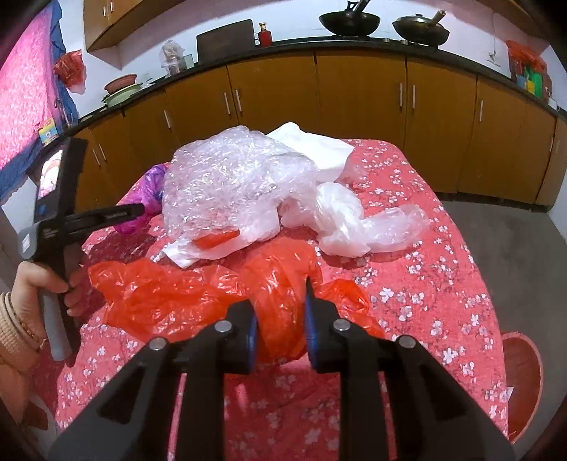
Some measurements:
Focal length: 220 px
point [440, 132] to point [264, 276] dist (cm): 107
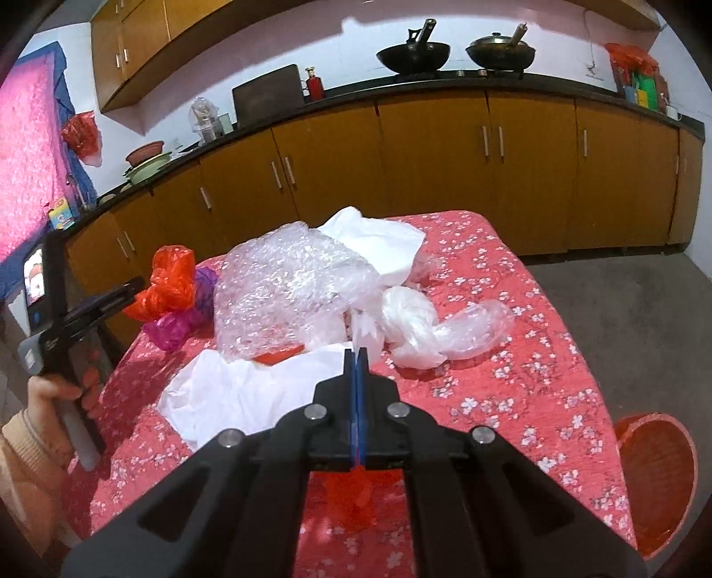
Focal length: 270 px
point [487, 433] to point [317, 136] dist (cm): 98
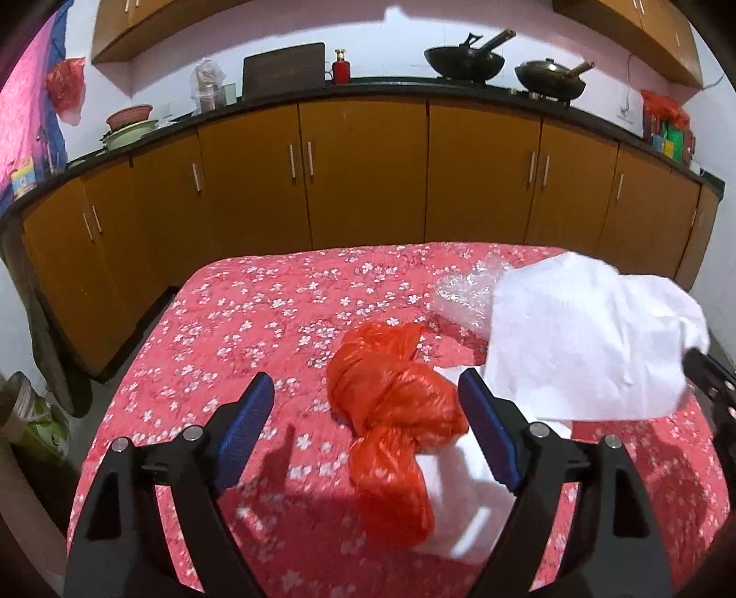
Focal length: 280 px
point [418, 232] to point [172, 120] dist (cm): 155
